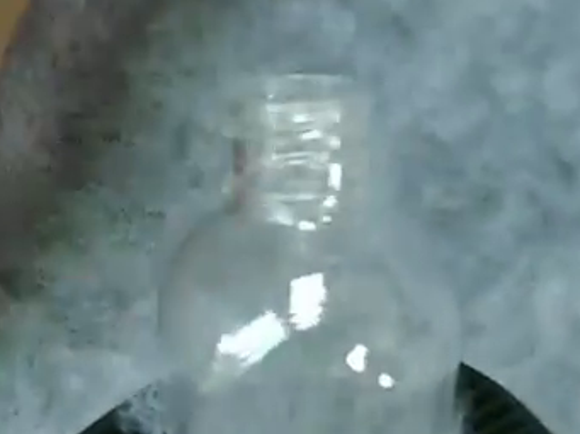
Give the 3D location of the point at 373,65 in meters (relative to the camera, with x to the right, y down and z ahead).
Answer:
(0.014, -0.026, 0.139)

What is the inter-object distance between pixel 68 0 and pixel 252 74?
3.4 centimetres

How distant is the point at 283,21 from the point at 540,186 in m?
0.056

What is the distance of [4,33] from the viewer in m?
0.126

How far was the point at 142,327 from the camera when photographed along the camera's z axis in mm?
152

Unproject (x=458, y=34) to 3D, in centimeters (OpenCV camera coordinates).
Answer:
(2.9, -3.1, 13.8)

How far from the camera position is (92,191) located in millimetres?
144

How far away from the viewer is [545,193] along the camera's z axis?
0.479 feet

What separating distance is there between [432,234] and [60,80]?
74 mm

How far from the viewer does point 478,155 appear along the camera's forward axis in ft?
0.471

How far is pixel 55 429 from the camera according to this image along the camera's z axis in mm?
158

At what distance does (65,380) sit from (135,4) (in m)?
0.075

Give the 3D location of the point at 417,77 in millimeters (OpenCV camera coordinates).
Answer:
(22, -24, 139)

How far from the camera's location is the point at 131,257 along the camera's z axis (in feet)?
0.484

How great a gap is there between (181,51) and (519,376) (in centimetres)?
9.2

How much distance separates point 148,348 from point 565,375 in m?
0.085

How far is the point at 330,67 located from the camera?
139 mm

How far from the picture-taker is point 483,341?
154mm
